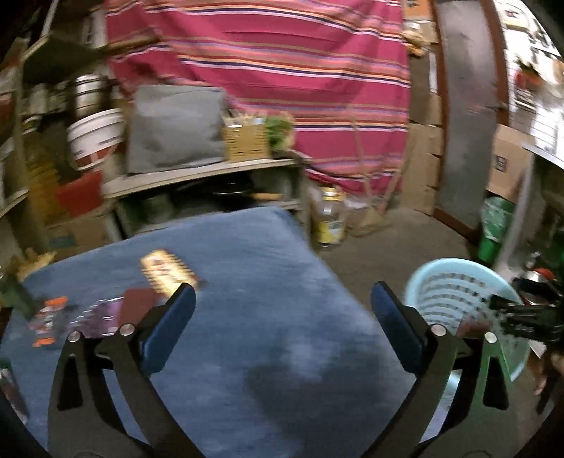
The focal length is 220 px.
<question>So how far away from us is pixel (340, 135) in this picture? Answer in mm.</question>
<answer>About 1224 mm</answer>
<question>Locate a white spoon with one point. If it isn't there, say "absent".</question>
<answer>absent</answer>
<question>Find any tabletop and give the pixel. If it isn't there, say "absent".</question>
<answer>(267, 316)</answer>
